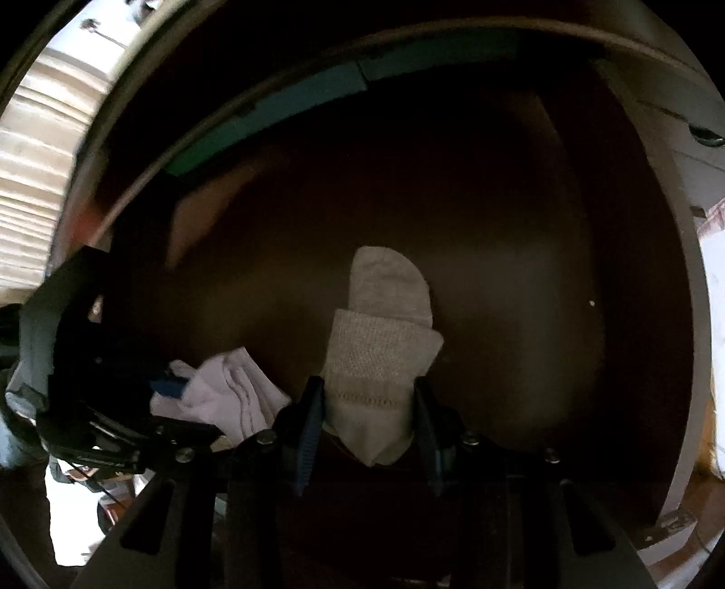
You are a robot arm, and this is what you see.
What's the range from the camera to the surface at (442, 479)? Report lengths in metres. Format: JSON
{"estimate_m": 0.067}
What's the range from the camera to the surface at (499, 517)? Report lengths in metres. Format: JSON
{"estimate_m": 0.045}
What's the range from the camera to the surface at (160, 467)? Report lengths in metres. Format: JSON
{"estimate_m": 0.054}
